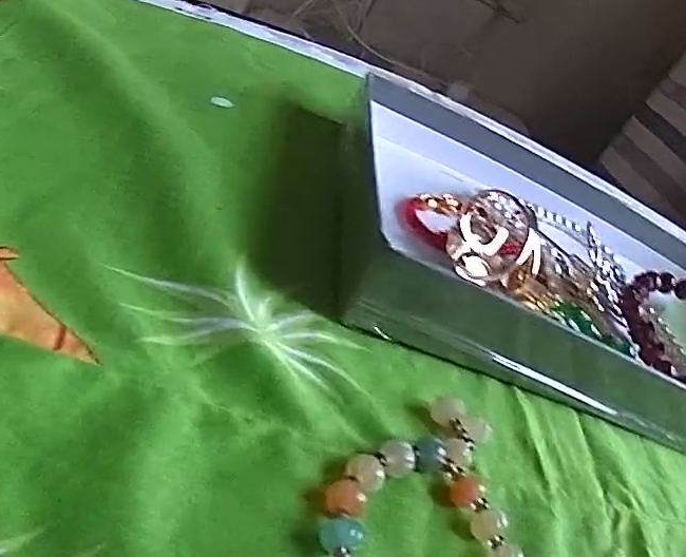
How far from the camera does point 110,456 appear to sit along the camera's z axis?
13.5 centimetres

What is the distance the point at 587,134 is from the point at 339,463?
3.801 feet

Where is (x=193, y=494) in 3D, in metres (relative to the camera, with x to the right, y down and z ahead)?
(-0.034, 0.047, 0.137)

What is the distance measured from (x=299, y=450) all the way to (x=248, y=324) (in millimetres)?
43

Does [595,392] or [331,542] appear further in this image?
[595,392]

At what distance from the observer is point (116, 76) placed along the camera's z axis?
269 mm

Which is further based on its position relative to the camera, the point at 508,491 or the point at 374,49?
the point at 374,49

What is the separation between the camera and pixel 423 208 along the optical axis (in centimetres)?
29.0

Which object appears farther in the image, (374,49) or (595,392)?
(374,49)

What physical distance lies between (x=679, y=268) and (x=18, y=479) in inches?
15.71

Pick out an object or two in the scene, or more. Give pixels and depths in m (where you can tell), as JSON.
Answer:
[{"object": "tray", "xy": [577, 368], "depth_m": 0.218}, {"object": "pastel bead bracelet", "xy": [430, 553]}]

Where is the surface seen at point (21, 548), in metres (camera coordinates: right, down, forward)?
(-0.065, 0.051, 0.110)

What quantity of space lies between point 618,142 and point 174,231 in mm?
882

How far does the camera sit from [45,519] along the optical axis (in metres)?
0.117

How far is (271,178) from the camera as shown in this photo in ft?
0.861

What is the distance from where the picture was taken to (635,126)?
90.3 cm

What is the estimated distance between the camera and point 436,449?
178 millimetres

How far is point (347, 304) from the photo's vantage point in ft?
0.670
